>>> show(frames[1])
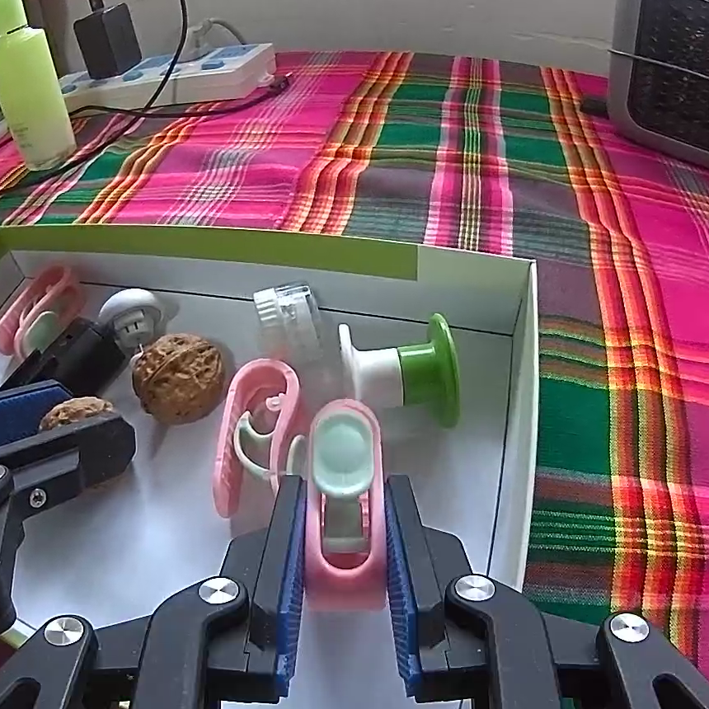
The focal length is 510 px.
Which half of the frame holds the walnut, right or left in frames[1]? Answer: Left
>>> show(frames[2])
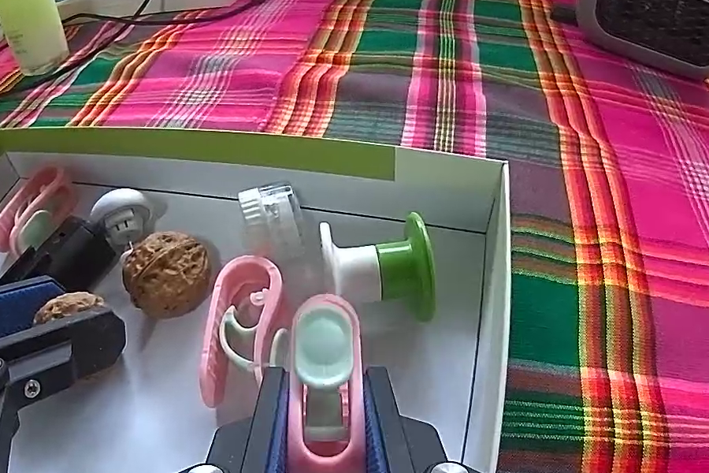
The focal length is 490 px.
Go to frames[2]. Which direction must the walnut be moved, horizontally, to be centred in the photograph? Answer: Right
